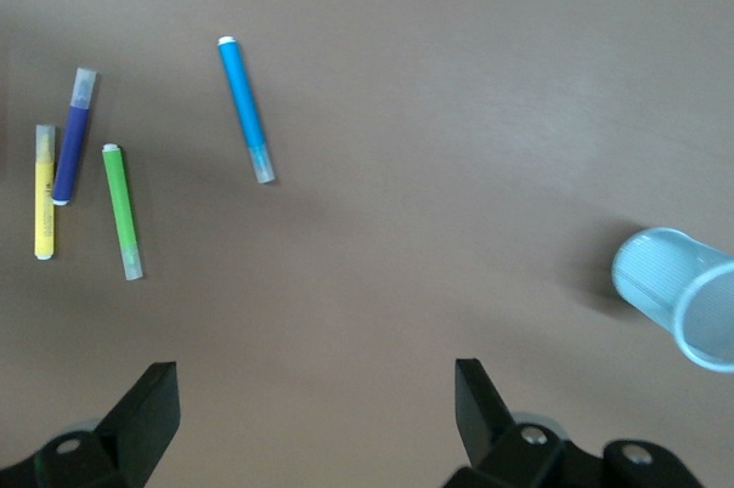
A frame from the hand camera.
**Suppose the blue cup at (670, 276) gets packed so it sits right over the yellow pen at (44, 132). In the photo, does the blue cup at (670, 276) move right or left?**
Left

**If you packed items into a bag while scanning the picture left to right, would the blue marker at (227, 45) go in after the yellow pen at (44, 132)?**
Yes

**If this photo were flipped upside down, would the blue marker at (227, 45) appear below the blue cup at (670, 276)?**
Yes

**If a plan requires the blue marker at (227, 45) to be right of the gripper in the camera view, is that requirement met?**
No

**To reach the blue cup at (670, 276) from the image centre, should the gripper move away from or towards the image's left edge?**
Away from

